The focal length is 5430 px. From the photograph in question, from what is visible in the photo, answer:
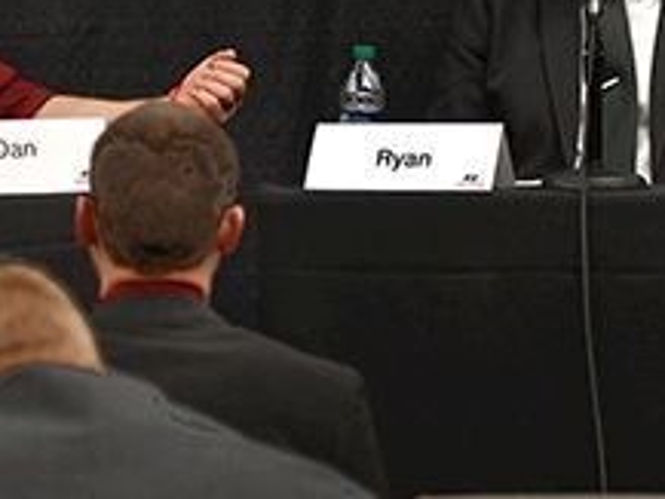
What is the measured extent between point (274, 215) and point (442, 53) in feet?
8.47

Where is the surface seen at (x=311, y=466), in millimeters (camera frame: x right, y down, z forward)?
(-18, 183, 4570)

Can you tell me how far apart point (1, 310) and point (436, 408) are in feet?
10.3

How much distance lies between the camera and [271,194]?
320 inches

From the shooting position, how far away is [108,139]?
644 centimetres

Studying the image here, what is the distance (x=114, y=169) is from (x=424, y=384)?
5.77 ft

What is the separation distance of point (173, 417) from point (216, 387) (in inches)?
53.2

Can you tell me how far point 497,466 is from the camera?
798 cm

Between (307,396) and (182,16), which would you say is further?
(182,16)

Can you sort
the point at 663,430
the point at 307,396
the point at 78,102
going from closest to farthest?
the point at 307,396, the point at 663,430, the point at 78,102

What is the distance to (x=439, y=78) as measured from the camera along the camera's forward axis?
10031 millimetres

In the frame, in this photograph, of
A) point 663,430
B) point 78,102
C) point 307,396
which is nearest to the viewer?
point 307,396

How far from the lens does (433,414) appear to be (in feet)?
26.3

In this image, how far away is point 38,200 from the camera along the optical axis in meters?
7.99

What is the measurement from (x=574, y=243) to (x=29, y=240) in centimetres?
80

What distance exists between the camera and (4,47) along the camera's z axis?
10794mm

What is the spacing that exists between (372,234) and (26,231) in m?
0.51

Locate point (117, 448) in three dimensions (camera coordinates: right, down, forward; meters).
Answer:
(-0.17, 0.16, 4.41)

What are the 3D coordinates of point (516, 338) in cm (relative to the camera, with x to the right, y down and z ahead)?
(27, 13, 798)

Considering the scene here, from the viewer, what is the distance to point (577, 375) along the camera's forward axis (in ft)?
26.2

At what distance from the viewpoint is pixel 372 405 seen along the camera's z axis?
26.2 feet

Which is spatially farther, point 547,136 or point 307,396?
point 547,136
